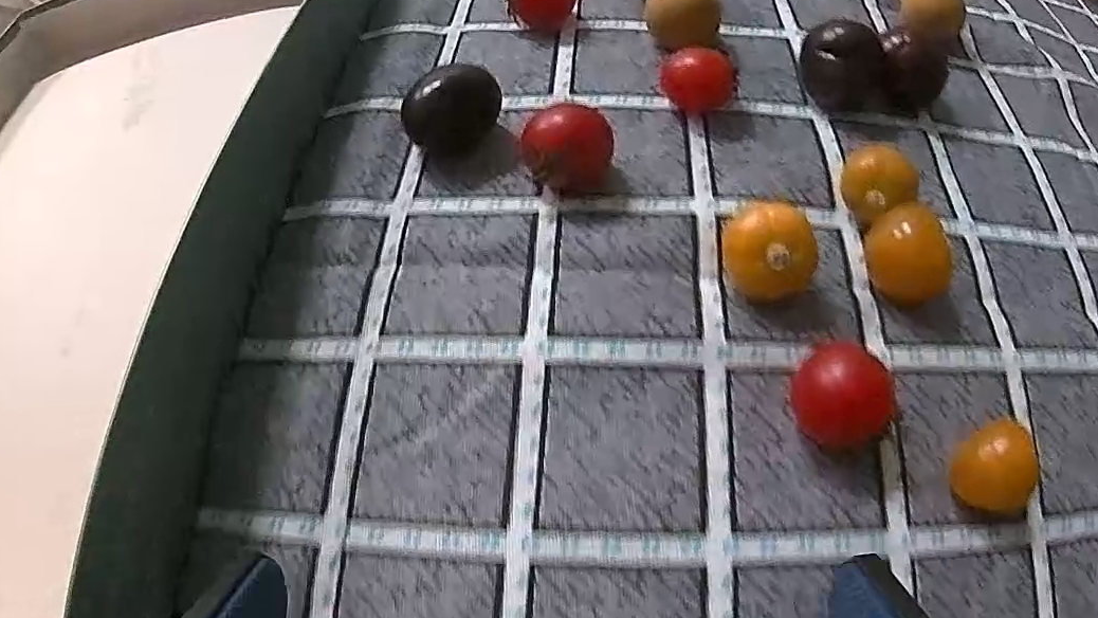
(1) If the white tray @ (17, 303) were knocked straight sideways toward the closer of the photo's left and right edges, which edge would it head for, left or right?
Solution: left
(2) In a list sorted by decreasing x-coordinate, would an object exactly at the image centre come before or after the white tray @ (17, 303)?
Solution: before
